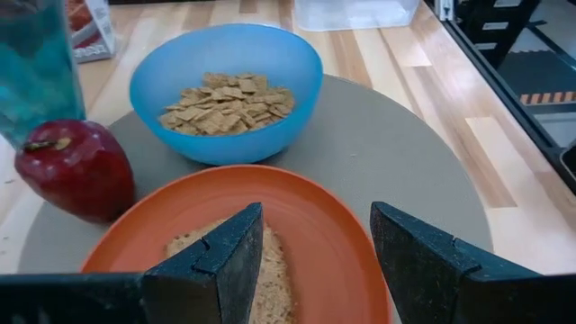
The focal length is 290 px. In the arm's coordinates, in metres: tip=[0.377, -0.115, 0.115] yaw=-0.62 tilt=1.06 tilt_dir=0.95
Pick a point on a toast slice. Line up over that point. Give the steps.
Toast slice: at (269, 279)
Spot straight below the gripper: (306, 302)
Offset right in the picture ≈ -0.025 m
Offset up in the picture ≈ 0.012 m
Picture right, in the arm's axes = (cos(yaw), sin(yaw)) = (cos(-0.62), sin(-0.62)) = (0.814, -0.581)
Picture up, in the arm's axes = (-sin(yaw), cos(yaw)) = (0.581, 0.814)
Move = offset right * picture right + offset up * picture up = -0.025 * (0.814, -0.581) + 0.012 * (0.581, 0.814) = (-0.013, 0.024) m
Target = tip + move = (0.377, -0.115) + (-0.013, 0.024) = (0.364, -0.091) m
Distance to move = sqrt((-0.013)^2 + 0.024^2) = 0.027 m
Already lined up (within 0.02 m)? 0.027 >= 0.02, so no
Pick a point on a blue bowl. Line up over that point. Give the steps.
Blue bowl: at (225, 90)
Spot straight below the gripper: (306, 302)
Offset right in the picture ≈ -0.078 m
Offset up in the picture ≈ 0.195 m
Picture right, in the arm's axes = (cos(yaw), sin(yaw)) = (cos(-0.62), sin(-0.62)) = (0.814, -0.581)
Picture up, in the arm's axes = (-sin(yaw), cos(yaw)) = (0.581, 0.814)
Move = offset right * picture right + offset up * picture up = -0.078 * (0.814, -0.581) + 0.195 * (0.581, 0.814) = (0.050, 0.204) m
Target = tip + move = (0.377, -0.115) + (0.050, 0.204) = (0.427, 0.089) m
Distance to move = sqrt(0.050^2 + 0.204^2) = 0.210 m
Already lined up (within 0.02 m)? 0.210 >= 0.02, so no
